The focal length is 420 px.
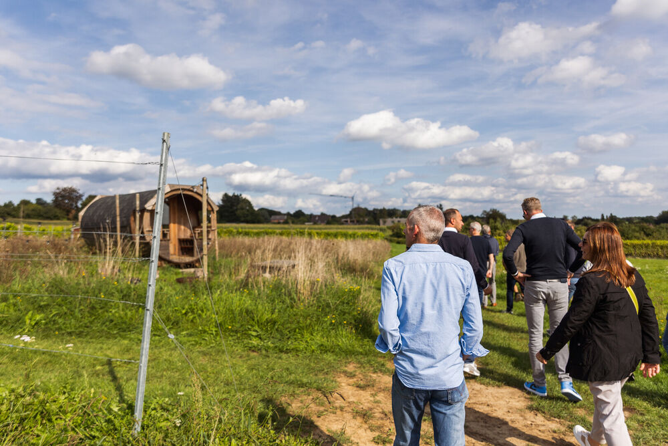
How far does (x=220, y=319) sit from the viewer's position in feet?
22.2

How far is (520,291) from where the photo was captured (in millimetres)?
10180

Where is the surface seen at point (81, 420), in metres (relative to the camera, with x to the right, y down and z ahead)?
(-1.87, 1.46, 3.10)

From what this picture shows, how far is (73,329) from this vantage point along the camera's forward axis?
6348 mm

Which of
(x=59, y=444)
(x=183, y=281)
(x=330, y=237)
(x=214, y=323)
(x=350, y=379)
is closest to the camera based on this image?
(x=59, y=444)

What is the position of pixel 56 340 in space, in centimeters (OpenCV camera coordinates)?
(-399, 168, 602)

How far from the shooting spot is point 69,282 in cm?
764

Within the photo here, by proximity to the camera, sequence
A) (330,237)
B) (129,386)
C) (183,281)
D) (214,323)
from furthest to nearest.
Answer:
(330,237) > (183,281) > (214,323) > (129,386)

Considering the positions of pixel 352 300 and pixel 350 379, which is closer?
pixel 350 379

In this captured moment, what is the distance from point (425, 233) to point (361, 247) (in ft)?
55.9

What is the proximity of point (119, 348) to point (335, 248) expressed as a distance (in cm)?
1207

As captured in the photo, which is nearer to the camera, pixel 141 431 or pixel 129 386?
pixel 141 431

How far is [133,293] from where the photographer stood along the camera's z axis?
7633 mm

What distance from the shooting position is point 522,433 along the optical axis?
12.7ft

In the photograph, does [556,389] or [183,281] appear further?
[183,281]

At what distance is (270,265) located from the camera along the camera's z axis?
36.5ft

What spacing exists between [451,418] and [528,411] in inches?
101

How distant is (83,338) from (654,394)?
7481 millimetres

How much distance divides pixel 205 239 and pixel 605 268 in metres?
9.84

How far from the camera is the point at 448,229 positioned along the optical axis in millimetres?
5012

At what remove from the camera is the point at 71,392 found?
356 cm

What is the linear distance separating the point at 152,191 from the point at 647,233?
35.1 metres

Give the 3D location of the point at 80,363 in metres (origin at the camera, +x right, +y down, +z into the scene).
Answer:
(-3.10, 1.71, 5.11)
